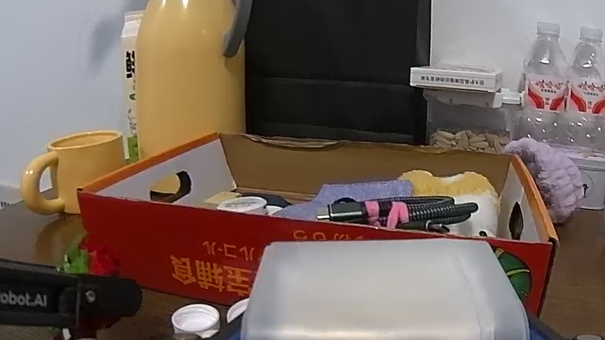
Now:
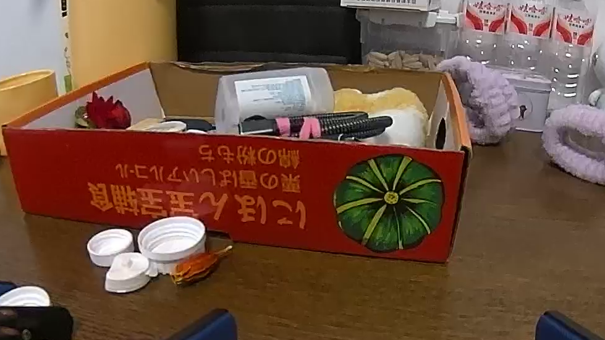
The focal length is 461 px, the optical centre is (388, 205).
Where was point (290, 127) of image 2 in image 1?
[379, 210]
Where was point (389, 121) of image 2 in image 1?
[473, 208]
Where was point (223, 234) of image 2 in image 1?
hidden
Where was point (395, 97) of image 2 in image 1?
[470, 182]
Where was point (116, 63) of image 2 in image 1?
[186, 131]
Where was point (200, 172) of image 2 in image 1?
hidden
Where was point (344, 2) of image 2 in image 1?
[414, 81]
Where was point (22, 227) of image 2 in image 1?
hidden
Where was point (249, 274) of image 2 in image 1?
out of view
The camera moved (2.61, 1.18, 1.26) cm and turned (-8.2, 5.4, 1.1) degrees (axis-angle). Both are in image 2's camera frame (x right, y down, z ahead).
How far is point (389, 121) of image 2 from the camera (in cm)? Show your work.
Same point in image 1: (473, 208)
Lens distortion: small
With the camera's turn undone = (473, 208) rotated by (8.2, -5.4, -1.1) degrees = (429, 141)
Parallax in x = 429 - 389 = 40 px
Pixels from centre = 429 - 388 = 41 px
Depth = (focal length * move right - pixels from centre * move ahead) / parallax = (461 * 2.61 - 41 * 1.26) / 40 = (1203.21 - 51.66) / 40 = 1151.55 / 40 = 28.8 cm
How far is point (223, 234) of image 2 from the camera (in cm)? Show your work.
Same point in image 1: hidden, so can't triangulate
Depth by eye: about 26.6 cm
